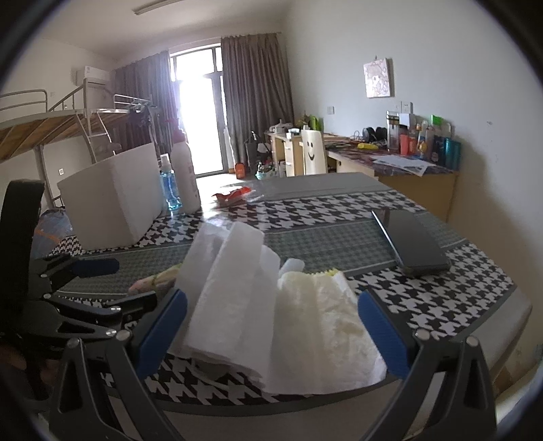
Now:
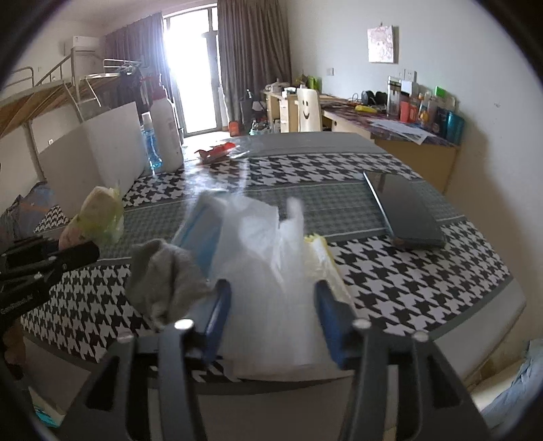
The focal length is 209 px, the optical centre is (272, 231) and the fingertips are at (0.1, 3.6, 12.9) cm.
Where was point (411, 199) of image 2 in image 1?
[416, 230]
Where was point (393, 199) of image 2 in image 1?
[400, 233]
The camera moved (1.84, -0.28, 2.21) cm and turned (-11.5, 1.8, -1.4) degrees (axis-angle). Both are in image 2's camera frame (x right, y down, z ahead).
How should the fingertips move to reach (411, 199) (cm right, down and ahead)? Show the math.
Match in image 1: (416, 230)
Lens distortion: too large to triangulate
Estimated depth ≈ 23.1 cm
Right of the camera ≈ 18.6 cm
Down from the camera ≈ -4.3 cm
From the fingertips = (right, down, depth) − fingertips = (18.6, -4.3, 23.1) − (0.1, 3.6, 12.9) = (18.5, -7.9, 10.2) cm
Would closing now pinch that exact spot? no
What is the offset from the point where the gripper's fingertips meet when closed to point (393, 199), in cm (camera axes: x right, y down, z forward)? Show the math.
Match in image 1: (400, 233)
Lens distortion: too large to triangulate
Estimated depth ≈ 23.1 cm
Right of the camera ≈ 15.5 cm
Down from the camera ≈ -4.0 cm
From the fingertips = (right, down, depth) − fingertips = (15.5, -4.0, 23.1) − (0.1, 3.6, 12.9) = (15.4, -7.6, 10.2) cm
Would closing now pinch that exact spot? no
